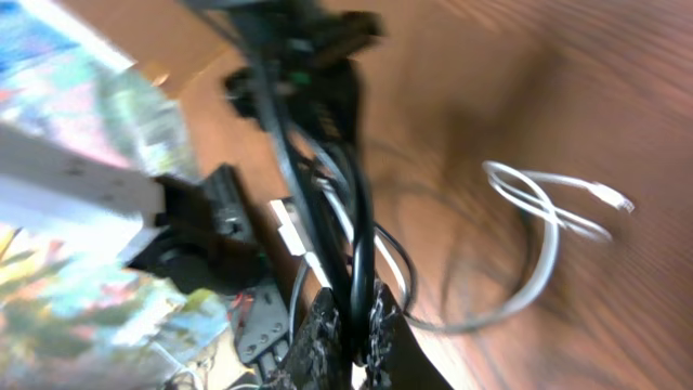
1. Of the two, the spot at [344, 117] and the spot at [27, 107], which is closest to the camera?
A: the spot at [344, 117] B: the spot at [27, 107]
A
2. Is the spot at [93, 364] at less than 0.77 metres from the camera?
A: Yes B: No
B
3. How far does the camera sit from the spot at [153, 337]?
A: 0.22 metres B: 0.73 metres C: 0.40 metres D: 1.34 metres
D
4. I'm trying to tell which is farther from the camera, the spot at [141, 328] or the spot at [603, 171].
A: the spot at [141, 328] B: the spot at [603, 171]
A
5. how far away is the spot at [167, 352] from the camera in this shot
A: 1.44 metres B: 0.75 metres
A
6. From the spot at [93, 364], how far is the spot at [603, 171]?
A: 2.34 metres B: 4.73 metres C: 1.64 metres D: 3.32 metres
C
